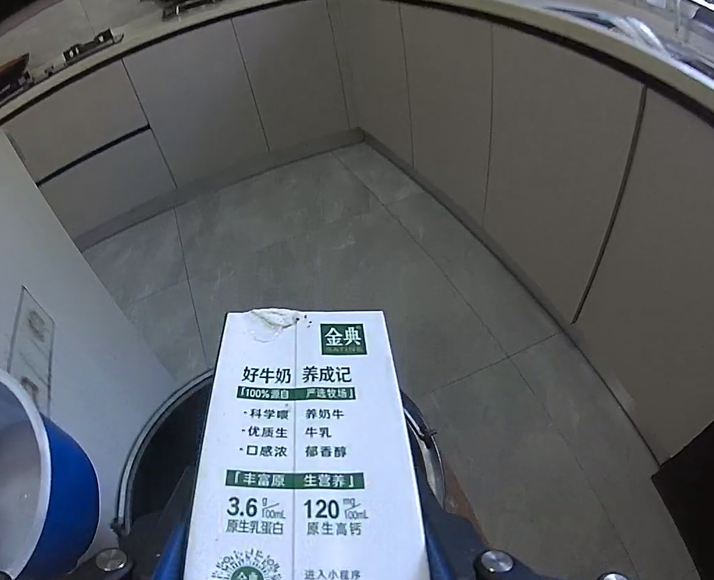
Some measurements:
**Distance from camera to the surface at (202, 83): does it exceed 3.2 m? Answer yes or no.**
No.

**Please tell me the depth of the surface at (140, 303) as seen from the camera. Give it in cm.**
139.4 cm.

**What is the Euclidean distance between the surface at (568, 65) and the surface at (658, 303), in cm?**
51.9 cm.

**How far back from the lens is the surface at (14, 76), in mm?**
1246 mm.

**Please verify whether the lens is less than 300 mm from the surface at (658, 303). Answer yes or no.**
No.

